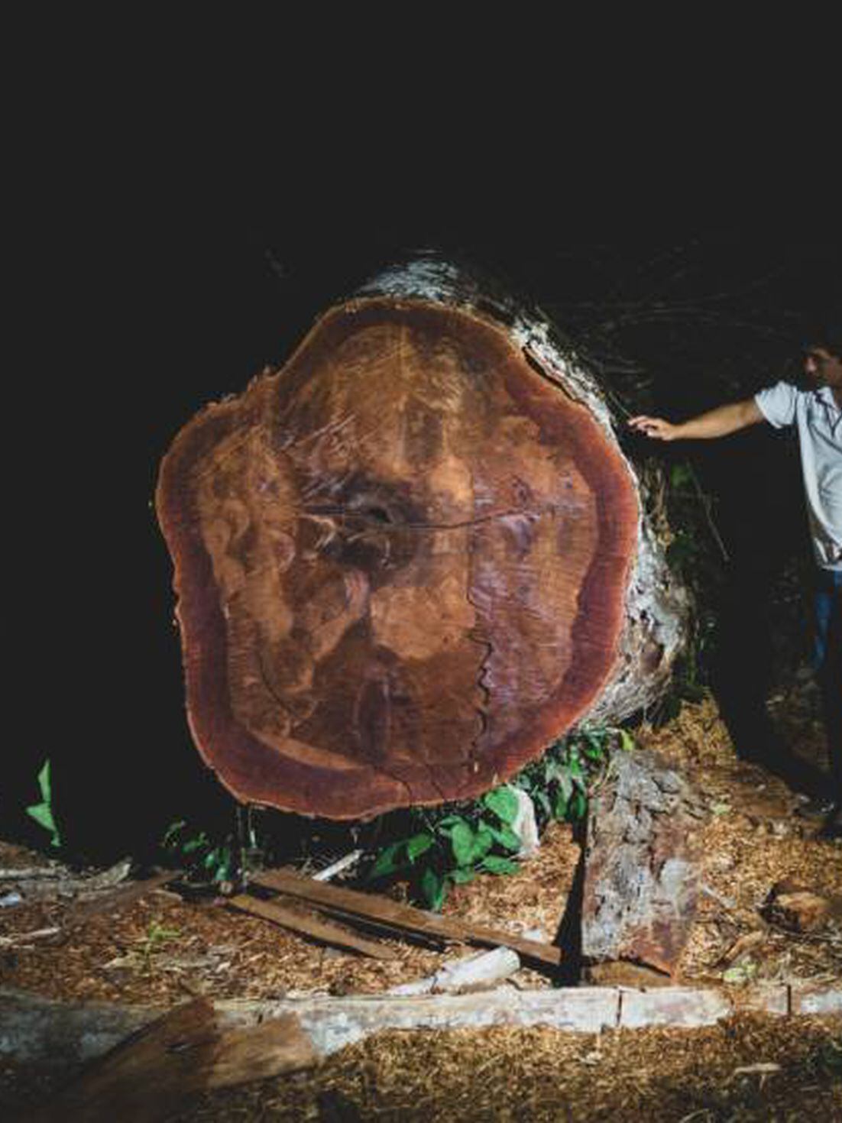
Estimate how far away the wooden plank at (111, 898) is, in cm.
290.8
